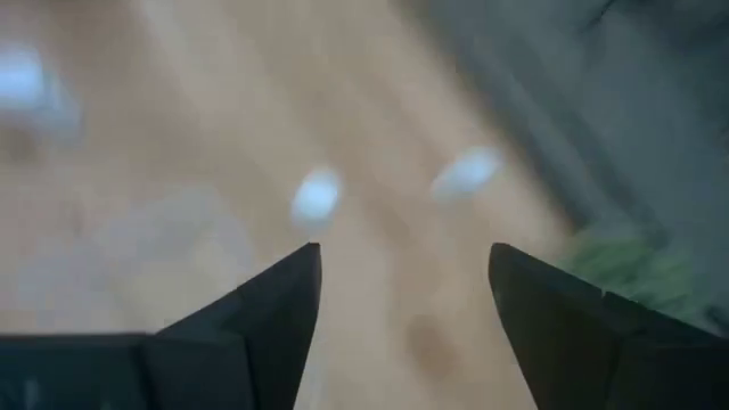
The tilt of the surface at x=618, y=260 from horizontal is 42°.
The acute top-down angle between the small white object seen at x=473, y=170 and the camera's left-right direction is 41°.
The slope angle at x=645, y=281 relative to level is 5°.
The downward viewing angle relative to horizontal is 64°.
